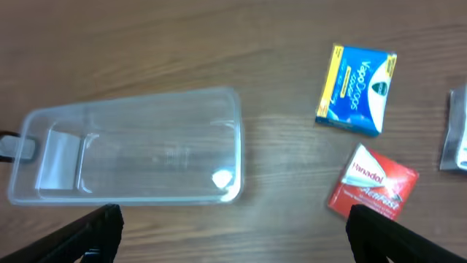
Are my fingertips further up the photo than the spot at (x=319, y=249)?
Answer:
Yes.
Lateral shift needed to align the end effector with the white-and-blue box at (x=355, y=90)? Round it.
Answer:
About 6 in right, I think.
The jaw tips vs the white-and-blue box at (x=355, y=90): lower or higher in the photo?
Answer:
The jaw tips are lower in the photo.
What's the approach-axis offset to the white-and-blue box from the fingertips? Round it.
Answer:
Something like 9 in.
